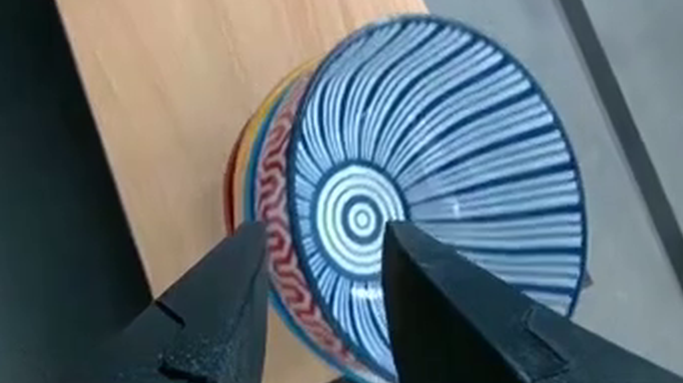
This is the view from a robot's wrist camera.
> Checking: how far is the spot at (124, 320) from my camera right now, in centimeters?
42.7 centimeters
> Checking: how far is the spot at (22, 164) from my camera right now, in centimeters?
42.1 centimeters
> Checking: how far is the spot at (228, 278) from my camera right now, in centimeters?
8.3 centimeters
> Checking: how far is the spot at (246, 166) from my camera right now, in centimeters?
21.4 centimeters
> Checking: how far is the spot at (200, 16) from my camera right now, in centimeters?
32.8 centimeters
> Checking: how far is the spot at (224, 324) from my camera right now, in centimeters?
7.1 centimeters
